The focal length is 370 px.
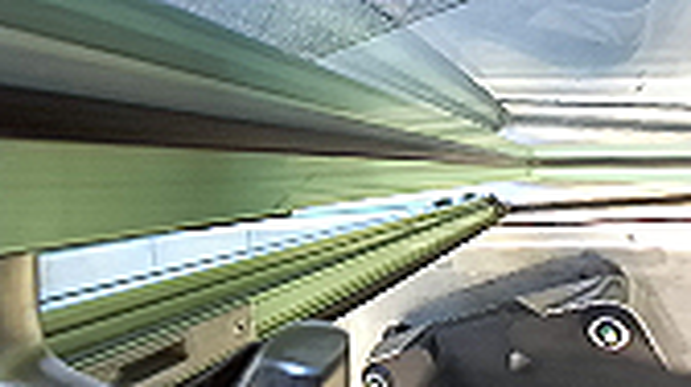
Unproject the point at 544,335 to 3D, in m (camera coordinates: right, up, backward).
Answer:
(0.374, -0.265, -0.695)

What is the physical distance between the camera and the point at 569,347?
671 mm

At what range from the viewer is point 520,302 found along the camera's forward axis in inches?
29.32

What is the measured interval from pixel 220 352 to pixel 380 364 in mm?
710

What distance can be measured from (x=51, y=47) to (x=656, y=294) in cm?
105.2

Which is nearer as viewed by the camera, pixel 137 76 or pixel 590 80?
pixel 137 76

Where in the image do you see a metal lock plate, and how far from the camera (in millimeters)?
(195, 343), 208 millimeters

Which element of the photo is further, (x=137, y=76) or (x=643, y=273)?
(x=643, y=273)

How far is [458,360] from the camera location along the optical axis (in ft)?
2.60

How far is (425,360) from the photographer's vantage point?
0.82 meters

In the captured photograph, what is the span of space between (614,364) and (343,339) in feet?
2.41

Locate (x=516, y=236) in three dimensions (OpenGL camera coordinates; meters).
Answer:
(0.437, -0.110, -0.950)

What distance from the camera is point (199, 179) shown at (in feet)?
0.57

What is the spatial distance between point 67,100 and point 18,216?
47 millimetres

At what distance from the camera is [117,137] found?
5.77 inches

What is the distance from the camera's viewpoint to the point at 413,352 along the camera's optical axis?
2.718 ft

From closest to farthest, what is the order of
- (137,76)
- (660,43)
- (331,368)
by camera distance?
(331,368), (137,76), (660,43)

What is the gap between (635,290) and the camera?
0.81 m
